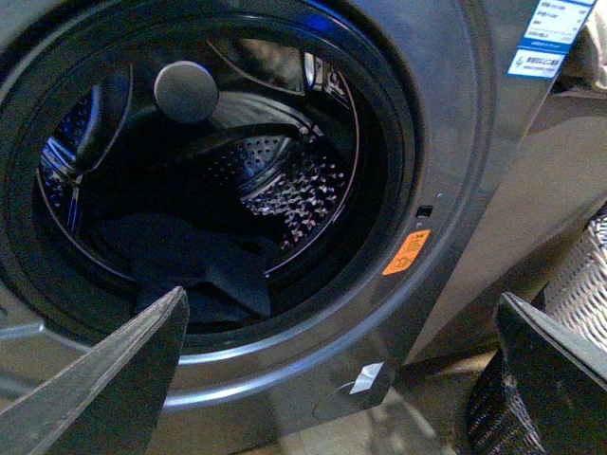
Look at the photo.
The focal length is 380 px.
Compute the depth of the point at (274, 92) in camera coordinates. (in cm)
about 74.0cm
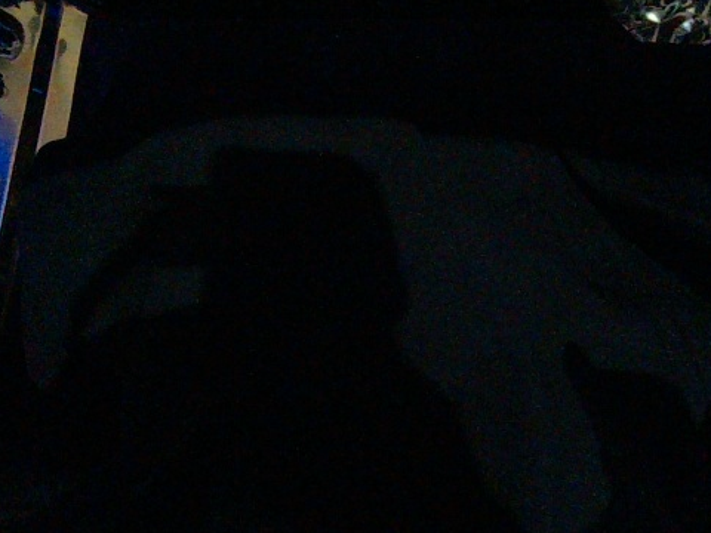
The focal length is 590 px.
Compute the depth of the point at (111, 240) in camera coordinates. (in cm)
about 16.9cm
